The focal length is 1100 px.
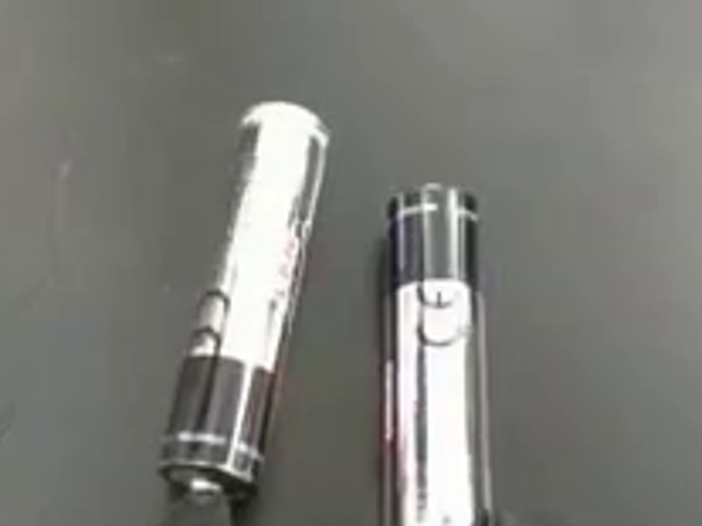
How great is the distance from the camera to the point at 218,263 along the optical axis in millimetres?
128

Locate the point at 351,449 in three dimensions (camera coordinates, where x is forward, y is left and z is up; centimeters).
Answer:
(11.9, 0.0, -2.0)

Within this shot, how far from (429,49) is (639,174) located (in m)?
0.033

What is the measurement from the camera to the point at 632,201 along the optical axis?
0.479 ft

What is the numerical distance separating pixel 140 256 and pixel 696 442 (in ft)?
0.227

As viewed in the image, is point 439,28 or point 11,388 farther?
point 439,28

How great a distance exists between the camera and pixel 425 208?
0.127 m

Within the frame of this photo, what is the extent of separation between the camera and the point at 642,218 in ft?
0.475

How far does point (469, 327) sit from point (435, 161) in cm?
3.1

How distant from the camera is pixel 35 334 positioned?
0.127 m

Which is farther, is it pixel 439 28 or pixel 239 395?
pixel 439 28

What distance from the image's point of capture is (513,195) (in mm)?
144

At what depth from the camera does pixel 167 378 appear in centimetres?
12.6

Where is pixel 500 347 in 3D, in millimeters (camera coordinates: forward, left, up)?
(133, -18, -10)

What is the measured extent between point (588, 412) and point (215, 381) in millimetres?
45

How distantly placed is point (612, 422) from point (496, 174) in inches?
1.40

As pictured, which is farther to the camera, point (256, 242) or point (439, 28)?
point (439, 28)

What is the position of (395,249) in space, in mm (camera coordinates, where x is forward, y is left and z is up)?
(127, -5, 1)

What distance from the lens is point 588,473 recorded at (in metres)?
0.126

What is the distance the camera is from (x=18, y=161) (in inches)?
5.41

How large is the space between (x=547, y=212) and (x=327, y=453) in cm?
4.6
